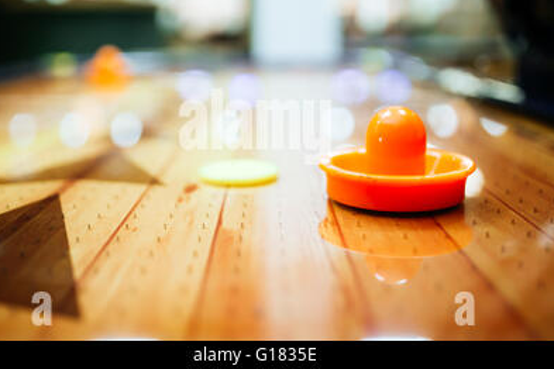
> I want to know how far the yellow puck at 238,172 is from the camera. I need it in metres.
about 0.719 m
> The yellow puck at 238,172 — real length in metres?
about 0.061 m
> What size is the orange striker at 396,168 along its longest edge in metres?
about 0.103 m
